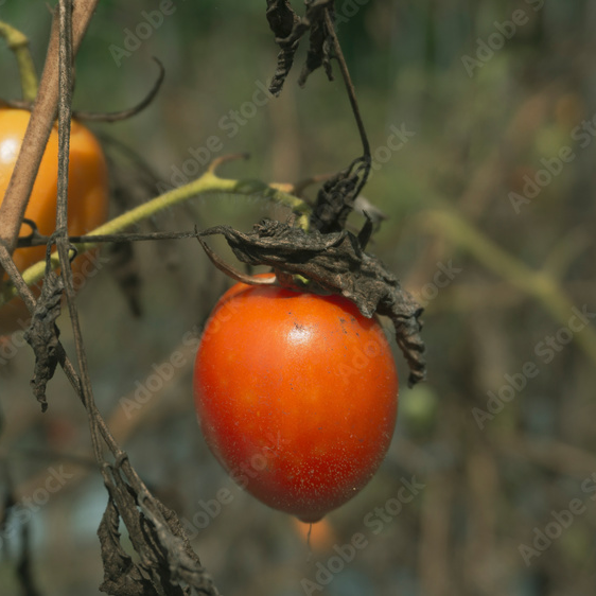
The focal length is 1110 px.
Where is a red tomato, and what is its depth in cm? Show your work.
Location: (296, 396)
Opposite edges: (256, 287), (334, 506)
Span in pixels = √((334 - 256)² + (506 - 287)²) = 232 px
Physical span ≈ 5.6 cm
Distance = focal length × physical span / span in pixels = 1110 × 5.6 / 232 = 26.8 cm
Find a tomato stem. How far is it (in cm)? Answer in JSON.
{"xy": [161, 205], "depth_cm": 26.3}
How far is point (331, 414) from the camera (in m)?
0.265
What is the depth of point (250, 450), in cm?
27.0
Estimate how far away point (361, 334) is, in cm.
26.9
